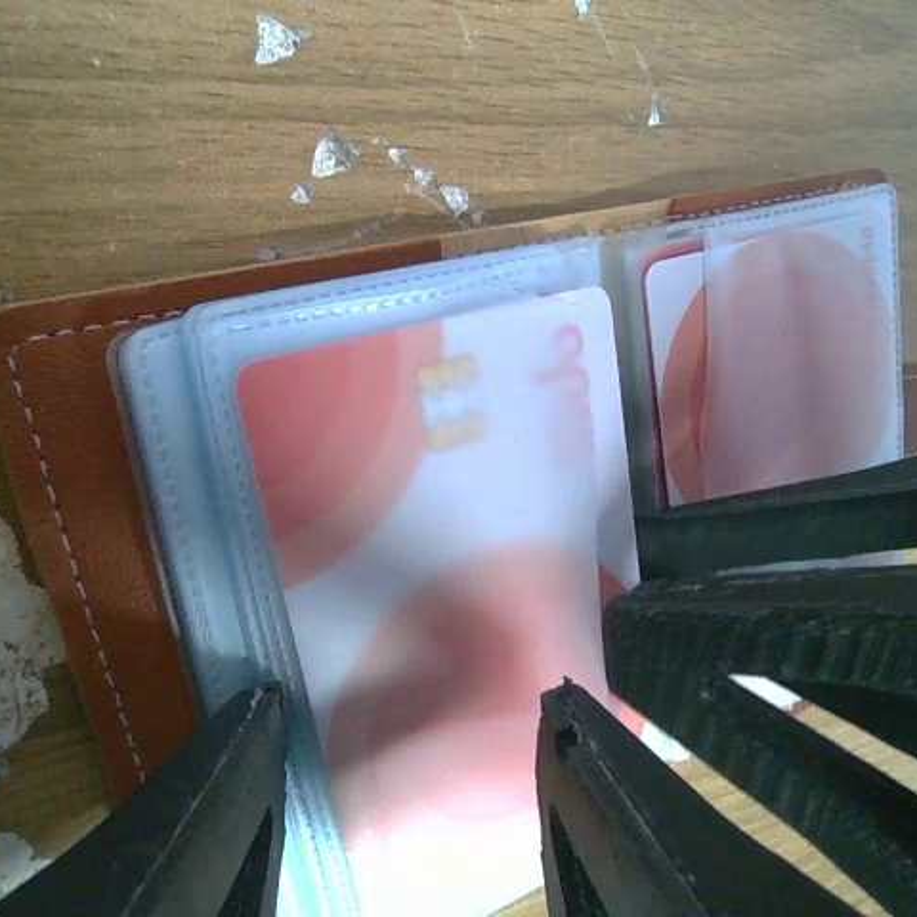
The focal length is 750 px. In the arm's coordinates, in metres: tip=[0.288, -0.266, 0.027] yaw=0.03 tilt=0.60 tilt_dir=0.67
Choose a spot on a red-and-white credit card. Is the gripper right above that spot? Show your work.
Red-and-white credit card: at (426, 478)
Spot straight below the gripper: (393, 721)
Gap right in the image ~ 0.005 m
Gap up in the image ~ 0.032 m
Image right, in the arm's axes = (cos(yaw), sin(yaw)) = (cos(0.03), sin(0.03)) = (1.000, 0.030)
Image up, in the arm's axes = (-sin(yaw), cos(yaw)) = (-0.030, 1.000)
Move = gap right * image right + gap up * image up = 0.005 * (1.000, 0.030) + 0.032 * (-0.030, 1.000) = (0.004, 0.032) m
New position = tip + move = (0.288, -0.266) + (0.004, 0.032) = (0.292, -0.234) m
Distance to move = sqrt(0.004**2 + 0.032**2) = 0.032 m
Lined up (within 0.02 m)? 0.032 >= 0.02, so no
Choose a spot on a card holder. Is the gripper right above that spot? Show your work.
Card holder: at (63, 478)
Spot straight below the gripper: (393, 721)
Gap right in the image ~ -0.038 m
Gap up in the image ~ 0.034 m
Image right, in the arm's axes = (cos(yaw), sin(yaw)) = (cos(0.03), sin(0.03)) = (1.000, 0.030)
Image up, in the arm's axes = (-sin(yaw), cos(yaw)) = (-0.030, 1.000)
Move = gap right * image right + gap up * image up = -0.038 * (1.000, 0.030) + 0.034 * (-0.030, 1.000) = (-0.039, 0.033) m
New position = tip + move = (0.288, -0.266) + (-0.039, 0.033) = (0.249, -0.233) m
Distance to move = sqrt((-0.039)**2 + 0.033**2) = 0.051 m
Lined up (within 0.02 m)? 0.051 >= 0.02, so no
